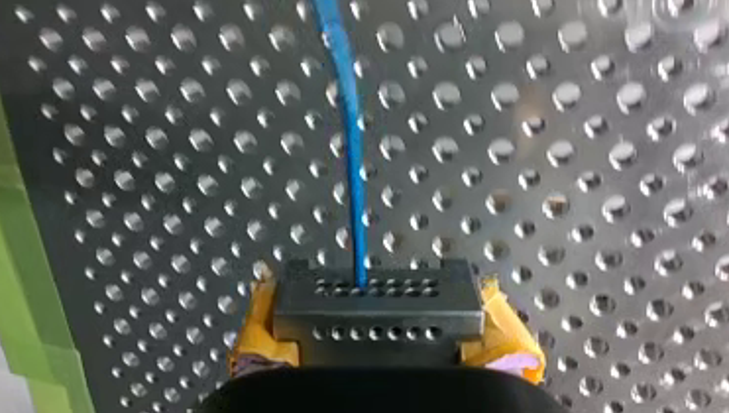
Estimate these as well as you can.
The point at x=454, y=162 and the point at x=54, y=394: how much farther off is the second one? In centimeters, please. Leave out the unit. 11.3
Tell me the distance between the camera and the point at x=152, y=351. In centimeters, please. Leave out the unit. 29.8
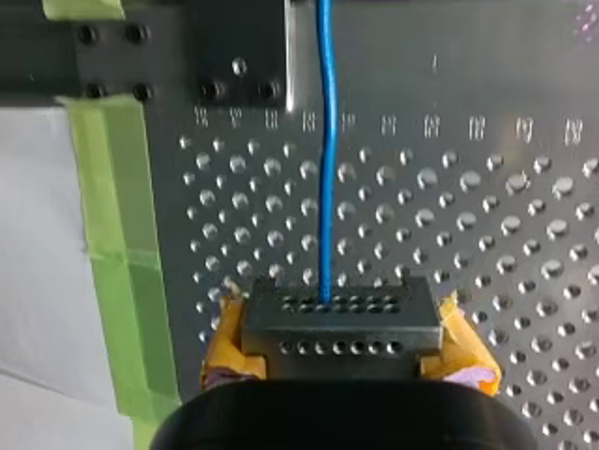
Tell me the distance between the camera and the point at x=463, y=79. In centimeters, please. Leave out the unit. 24.6
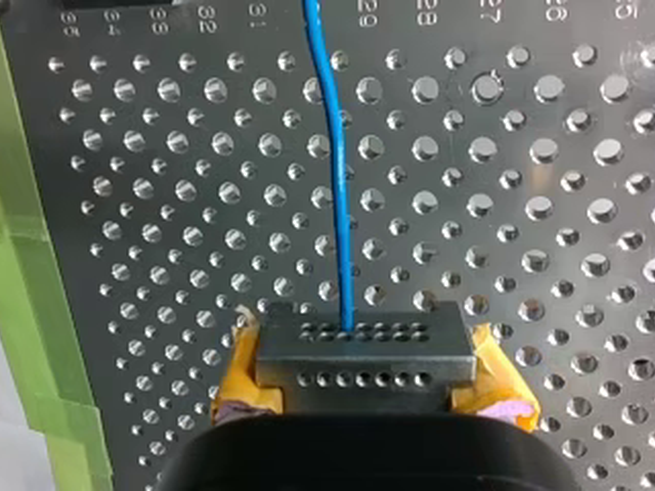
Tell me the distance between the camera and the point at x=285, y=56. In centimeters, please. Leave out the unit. 22.4
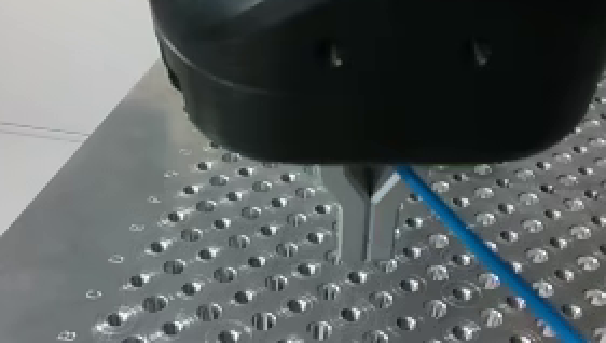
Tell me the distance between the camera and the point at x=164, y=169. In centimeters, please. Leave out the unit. 30.8
